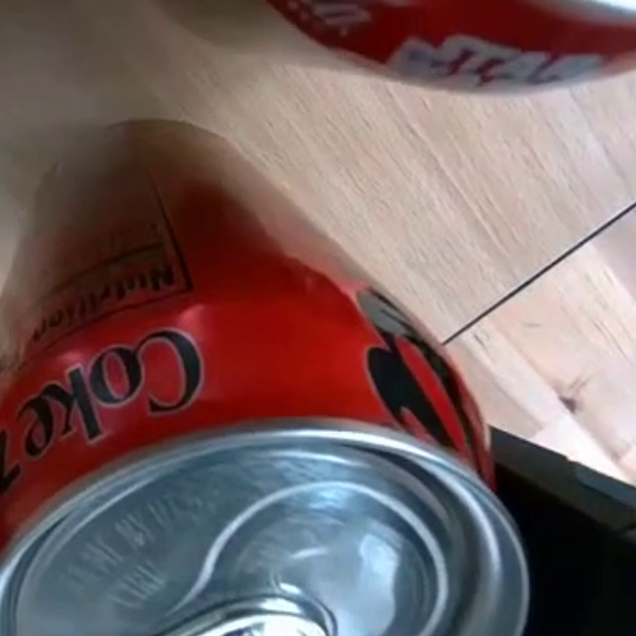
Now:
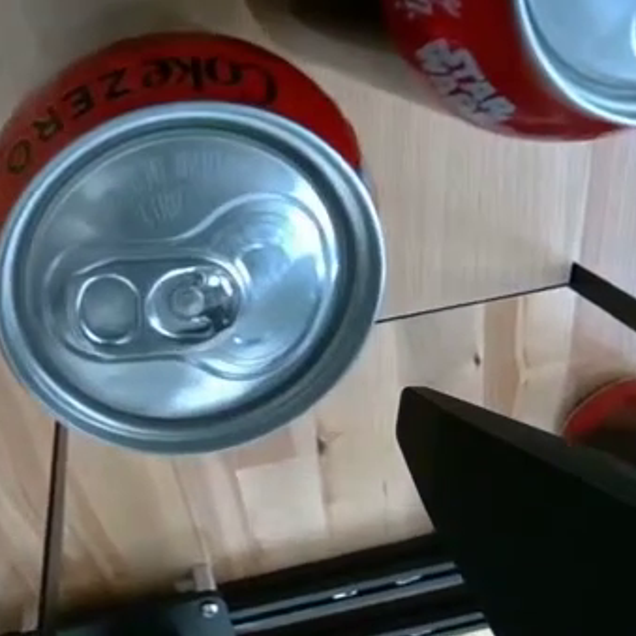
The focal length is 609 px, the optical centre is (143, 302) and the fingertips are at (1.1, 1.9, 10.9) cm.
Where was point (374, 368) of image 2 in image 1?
[584, 294]
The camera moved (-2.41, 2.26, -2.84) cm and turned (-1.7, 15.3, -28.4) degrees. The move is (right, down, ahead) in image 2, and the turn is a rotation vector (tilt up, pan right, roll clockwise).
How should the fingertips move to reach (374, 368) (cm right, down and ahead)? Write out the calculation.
In image 1: (584, 294)
Lens distortion: small
Without the rotation = (584, 294) rotated by (1.7, -15.3, 28.4) degrees = (340, 425)
Shift in y = 425 - 368 = 57 px
Pixels from centre = 425 - 302 = 123 px
Depth = (focal length × move down - pixels from centre × move ahead) / shift = (609 × 2.26 - 123 × (-2.84)) / 57 = (1376.34 - (-349.32)) / 57 = 1725.66 / 57 = 30.3 cm
Right of the camera = (x - centre x) × depth / focal length = (374 - 143) × 30.3 / 609 = 11.5 cm
Down from the camera = (y - centre y) × depth / focal length = (368 - 302) × 30.3 / 609 = 3.3 cm
From the fingertips = (right, down, depth) - fingertips = (11.5, 3.3, 30.3) - (1.1, 1.9, 10.9) = (10.4, 1.4, 19.4) cm
Would the fingertips close on that exact spot? no
